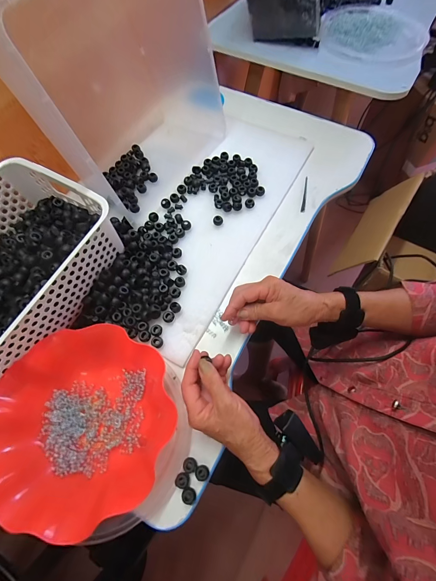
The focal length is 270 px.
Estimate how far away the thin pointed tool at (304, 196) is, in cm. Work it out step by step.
Edges: (307, 176), (302, 212)
Actual size parallel to the image plane ≈ 7.2 cm
Apparent size = √((307 − 302)² + (212 − 176)²) = 36 px
Distance from the camera = focal length × actual size ÷ apparent size = 270 × 7.2 ÷ 36 = 54.0 cm
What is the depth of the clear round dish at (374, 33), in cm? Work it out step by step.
Edges: (319, 35), (428, 35)
Actual size parallel to the image plane ≈ 25.5 cm
Apparent size = 428 − 319 = 109 px
Distance from the camera = focal length × actual size ÷ apparent size = 270 × 25.5 ÷ 109 = 63.2 cm
